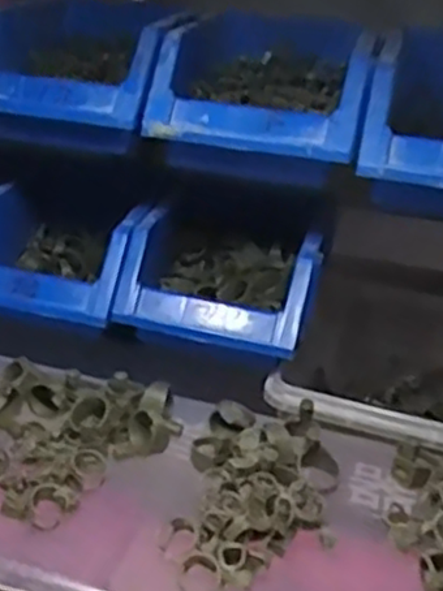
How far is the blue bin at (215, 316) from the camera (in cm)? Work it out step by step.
Edge pixels: (127, 245), (316, 284)
Physical size ~ 13.3 cm
Size in the image = sqrt((316 - 127)**2 + (284 - 245)**2) = 193 px
Focal length ~ 820 px
Distance = focal length * physical size / size in the image = 820 * 13.3 / 193 = 56.5 cm
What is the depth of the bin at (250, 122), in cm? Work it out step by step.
Edge pixels: (154, 70), (363, 98)
Physical size ~ 13.3 cm
Size in the image = sqrt((363 - 154)**2 + (98 - 70)**2) = 211 px
Distance = focal length * physical size / size in the image = 820 * 13.3 / 211 = 51.7 cm
